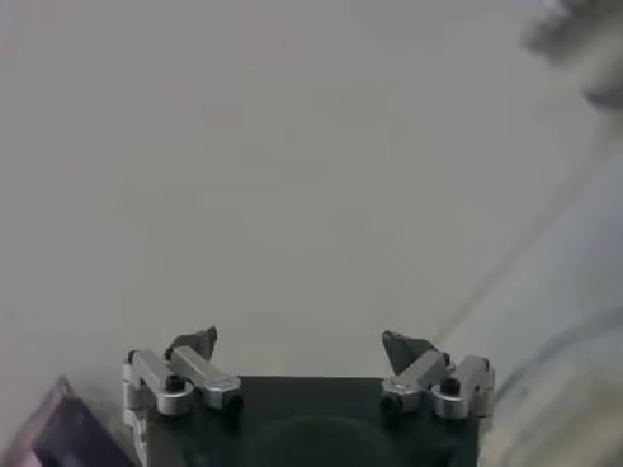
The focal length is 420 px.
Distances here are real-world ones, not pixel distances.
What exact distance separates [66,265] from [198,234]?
176mm

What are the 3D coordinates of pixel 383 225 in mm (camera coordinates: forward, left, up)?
(574, -97, 11)

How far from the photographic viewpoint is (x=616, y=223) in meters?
0.416

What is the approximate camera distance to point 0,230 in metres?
0.499

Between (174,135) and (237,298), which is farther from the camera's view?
(237,298)

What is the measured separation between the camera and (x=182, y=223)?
0.534 metres

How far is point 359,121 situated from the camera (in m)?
0.539

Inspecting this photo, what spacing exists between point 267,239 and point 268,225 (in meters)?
0.019

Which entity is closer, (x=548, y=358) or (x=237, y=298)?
(x=548, y=358)

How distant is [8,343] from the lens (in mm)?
529

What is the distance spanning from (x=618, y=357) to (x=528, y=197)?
0.303 metres

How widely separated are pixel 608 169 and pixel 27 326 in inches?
28.81

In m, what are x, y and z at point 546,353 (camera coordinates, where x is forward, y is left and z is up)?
(0.417, -0.227, -0.116)

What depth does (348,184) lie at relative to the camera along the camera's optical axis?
1.821ft

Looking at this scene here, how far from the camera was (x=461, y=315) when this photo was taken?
61.3 cm

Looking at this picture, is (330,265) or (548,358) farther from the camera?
(330,265)

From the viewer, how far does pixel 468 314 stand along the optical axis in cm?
59.6

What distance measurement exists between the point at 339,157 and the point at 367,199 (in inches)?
2.66

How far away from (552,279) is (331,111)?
0.319 meters

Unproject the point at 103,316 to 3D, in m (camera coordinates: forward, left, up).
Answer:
(0.541, 0.280, -0.111)

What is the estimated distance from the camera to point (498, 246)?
1.998 ft

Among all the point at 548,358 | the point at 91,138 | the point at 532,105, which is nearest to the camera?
the point at 548,358

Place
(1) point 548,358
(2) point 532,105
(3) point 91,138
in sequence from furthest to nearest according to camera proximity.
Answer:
1. (2) point 532,105
2. (3) point 91,138
3. (1) point 548,358
